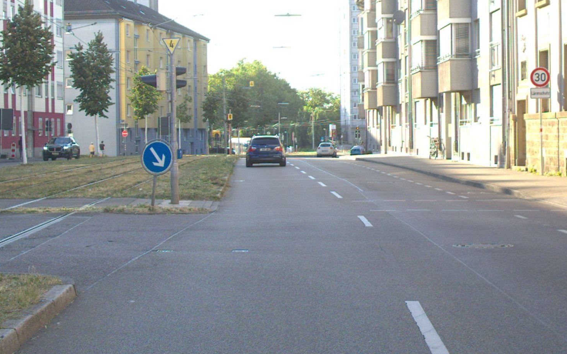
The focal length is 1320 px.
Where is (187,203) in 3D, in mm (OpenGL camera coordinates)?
(-1982, -538, -27166)

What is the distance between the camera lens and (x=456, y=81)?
180 ft

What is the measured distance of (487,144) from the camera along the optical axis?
52504 millimetres

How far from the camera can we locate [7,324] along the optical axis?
939 cm

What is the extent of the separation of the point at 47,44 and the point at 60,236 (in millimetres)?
43808

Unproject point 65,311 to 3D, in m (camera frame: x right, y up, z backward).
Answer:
(-1.77, -1.09, -10.70)

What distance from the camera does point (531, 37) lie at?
44.7 m

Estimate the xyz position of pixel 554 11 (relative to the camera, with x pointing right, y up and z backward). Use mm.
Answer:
(8386, 5096, -40892)

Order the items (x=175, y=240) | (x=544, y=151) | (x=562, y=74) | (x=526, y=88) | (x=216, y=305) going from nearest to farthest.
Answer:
(x=216, y=305), (x=175, y=240), (x=562, y=74), (x=544, y=151), (x=526, y=88)

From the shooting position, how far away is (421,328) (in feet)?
33.8

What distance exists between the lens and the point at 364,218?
23.2m

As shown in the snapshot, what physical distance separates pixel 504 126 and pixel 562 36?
9.41m

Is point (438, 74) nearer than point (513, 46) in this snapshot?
No

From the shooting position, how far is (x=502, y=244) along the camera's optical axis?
1755 cm

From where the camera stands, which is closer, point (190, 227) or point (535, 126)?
point (190, 227)

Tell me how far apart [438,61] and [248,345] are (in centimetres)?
5471

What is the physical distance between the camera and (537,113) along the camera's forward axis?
140 ft

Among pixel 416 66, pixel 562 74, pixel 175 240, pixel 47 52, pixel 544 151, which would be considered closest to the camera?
pixel 175 240

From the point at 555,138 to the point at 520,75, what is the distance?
19.6 feet

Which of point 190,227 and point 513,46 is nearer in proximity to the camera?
point 190,227

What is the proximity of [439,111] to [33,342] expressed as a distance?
192 ft

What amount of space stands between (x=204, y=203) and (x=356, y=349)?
18390mm

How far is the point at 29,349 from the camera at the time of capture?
9.06m
